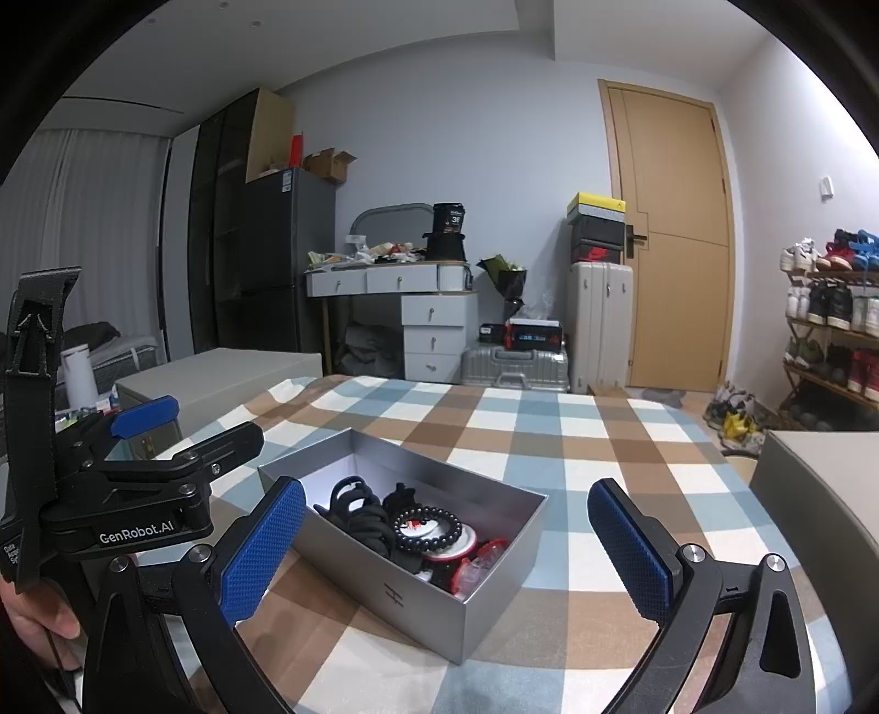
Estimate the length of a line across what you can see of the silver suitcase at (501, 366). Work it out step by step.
True size ≈ 46.0 cm
Opposite edges: (461, 363), (567, 371)
Size in pixels = √((567 - 461)² + (371 - 363)²) = 106 px
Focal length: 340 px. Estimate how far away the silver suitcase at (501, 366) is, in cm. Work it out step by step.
Depth = focal length × true size / size in pixels = 340 × 46.0 / 106 = 147.5 cm
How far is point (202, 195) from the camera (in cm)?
189.5
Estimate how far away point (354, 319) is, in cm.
227.3
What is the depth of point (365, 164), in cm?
198.5
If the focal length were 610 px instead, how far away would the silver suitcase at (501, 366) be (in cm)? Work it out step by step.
Depth = focal length × true size / size in pixels = 610 × 46.0 / 106 = 264.7 cm
